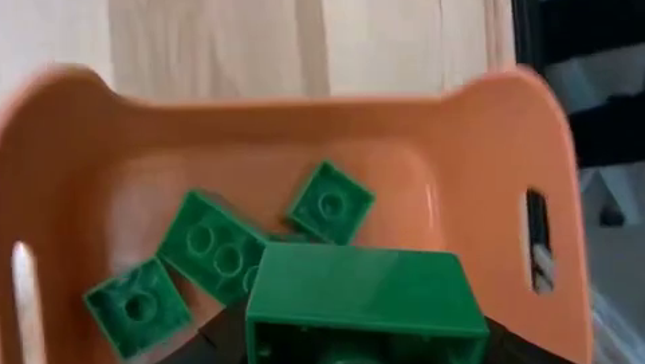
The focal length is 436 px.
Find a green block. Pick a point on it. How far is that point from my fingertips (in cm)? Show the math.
Where the fingertips would meet: at (335, 299), depth ≈ 11.0 cm
Green block: at (351, 313), depth ≈ 6.4 cm
Ahead = object depth − fingertip depth = 6.4 − 11.0 = -4.6 cm
Right of the fingertips ≈ -0.2 cm
Down from the fingertips ≈ -0.6 cm
Total distance = √(ahead² + right² + down²) = √((-4.6)² + (-0.2)² + (-0.6)²) = 4.6 cm
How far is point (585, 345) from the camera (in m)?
0.170
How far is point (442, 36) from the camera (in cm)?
24.9
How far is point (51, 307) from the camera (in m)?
0.148
